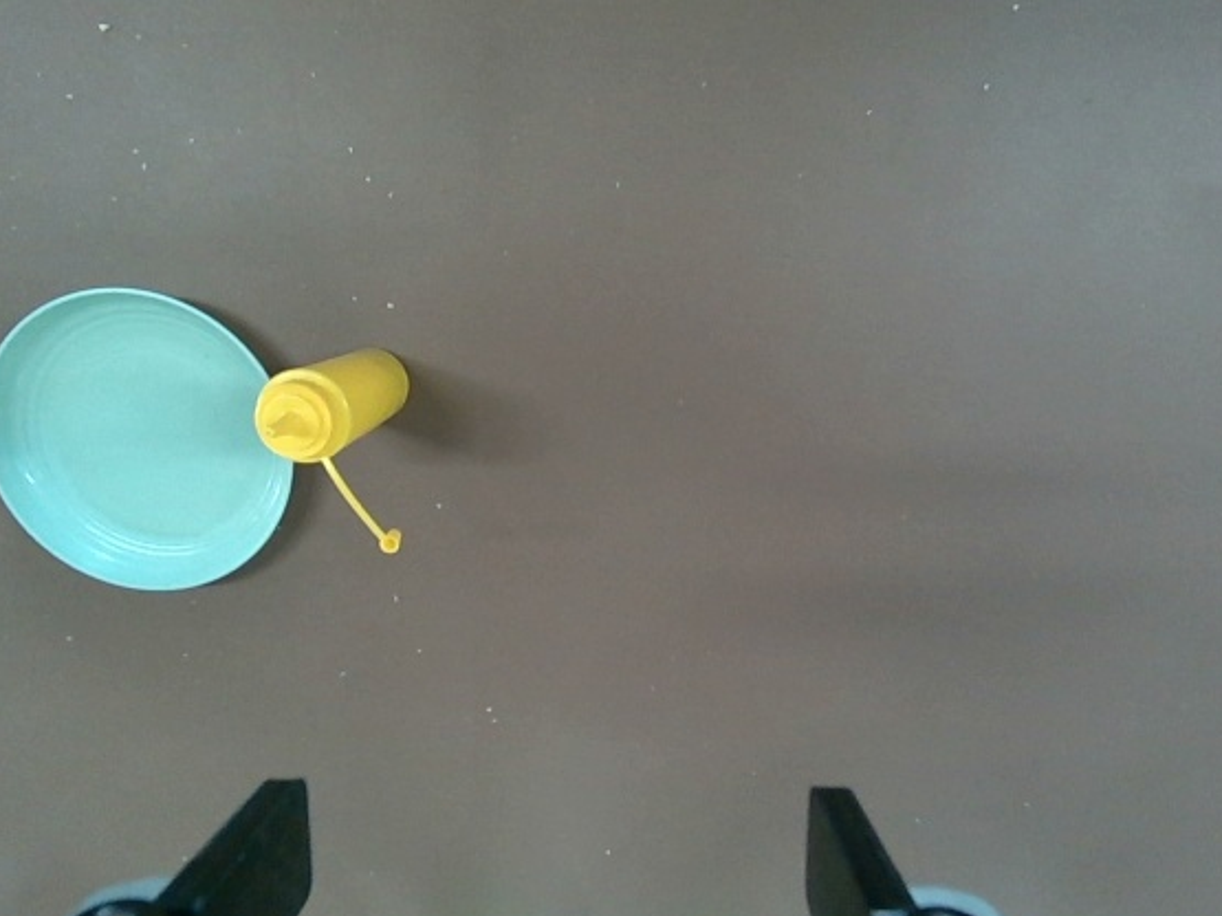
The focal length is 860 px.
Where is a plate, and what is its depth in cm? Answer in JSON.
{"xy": [122, 437], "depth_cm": 56.1}
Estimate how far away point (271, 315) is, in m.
0.548
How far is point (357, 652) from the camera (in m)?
0.612
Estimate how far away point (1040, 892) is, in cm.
67.2
